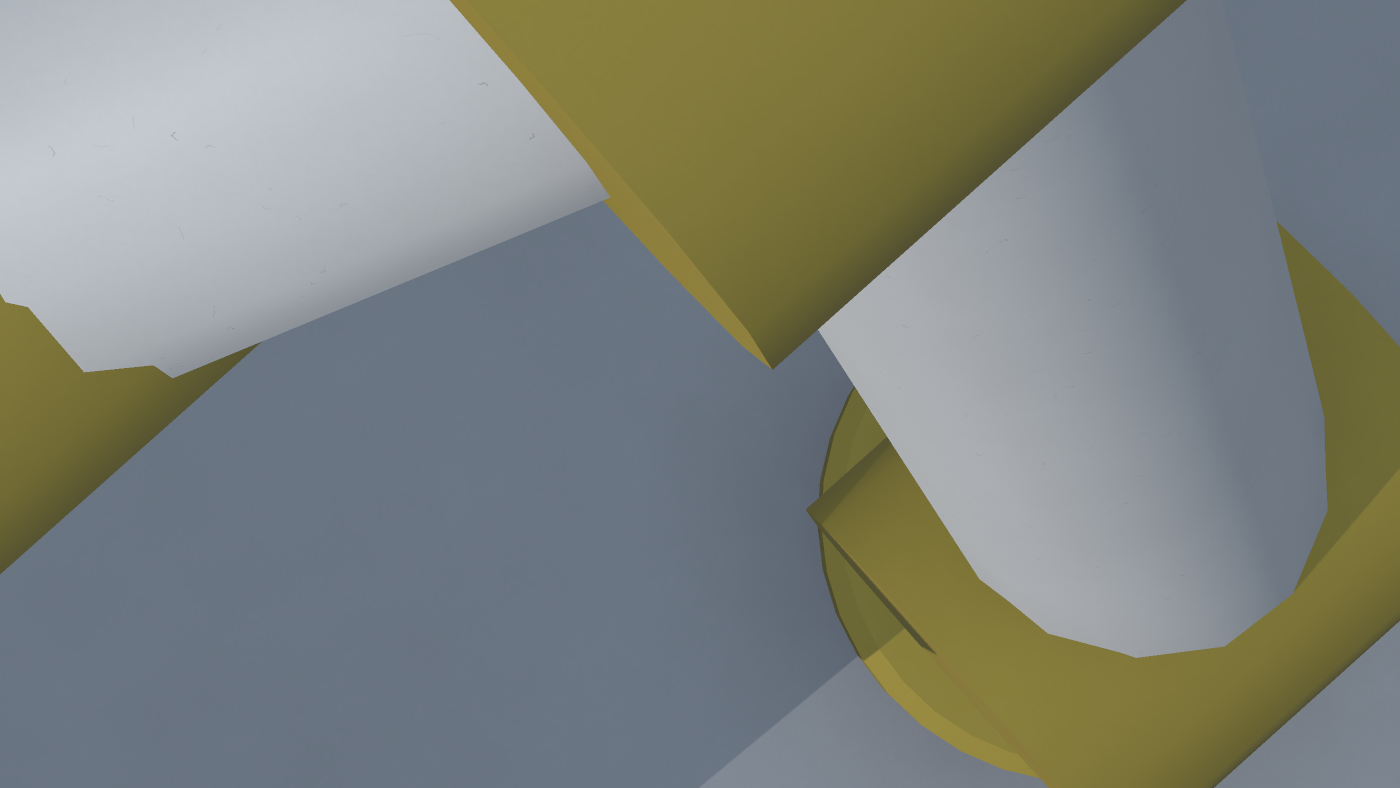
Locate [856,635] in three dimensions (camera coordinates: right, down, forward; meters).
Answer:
(0.033, 0.051, 0.858)

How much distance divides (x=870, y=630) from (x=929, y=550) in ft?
0.539

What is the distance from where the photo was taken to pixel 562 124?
15.71 inches

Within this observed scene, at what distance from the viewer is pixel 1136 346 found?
52.6cm

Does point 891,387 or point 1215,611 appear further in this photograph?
point 1215,611

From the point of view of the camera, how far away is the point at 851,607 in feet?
2.810

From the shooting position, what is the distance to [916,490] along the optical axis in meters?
0.702

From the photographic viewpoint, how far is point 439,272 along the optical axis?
0.892 meters

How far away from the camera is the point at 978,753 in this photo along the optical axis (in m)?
0.857

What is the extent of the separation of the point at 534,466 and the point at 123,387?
44.6 centimetres

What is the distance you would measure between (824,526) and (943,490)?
0.103 meters

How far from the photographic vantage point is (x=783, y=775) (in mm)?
889

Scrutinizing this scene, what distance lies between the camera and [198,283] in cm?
43.0

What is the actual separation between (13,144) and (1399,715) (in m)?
0.528

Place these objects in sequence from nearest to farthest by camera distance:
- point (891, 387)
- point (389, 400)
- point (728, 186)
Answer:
point (728, 186) → point (891, 387) → point (389, 400)

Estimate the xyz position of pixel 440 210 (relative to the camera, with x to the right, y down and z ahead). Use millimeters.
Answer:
(-27, -19, 422)

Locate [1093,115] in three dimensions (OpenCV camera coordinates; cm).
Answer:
(4.3, -3.1, 45.0)

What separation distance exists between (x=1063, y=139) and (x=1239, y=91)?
80 millimetres

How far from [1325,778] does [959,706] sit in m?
0.091

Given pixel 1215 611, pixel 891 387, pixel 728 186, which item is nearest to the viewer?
pixel 728 186

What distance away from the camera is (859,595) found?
85.5 cm

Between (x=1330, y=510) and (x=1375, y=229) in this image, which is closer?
(x=1330, y=510)

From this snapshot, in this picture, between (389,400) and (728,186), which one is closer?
(728,186)
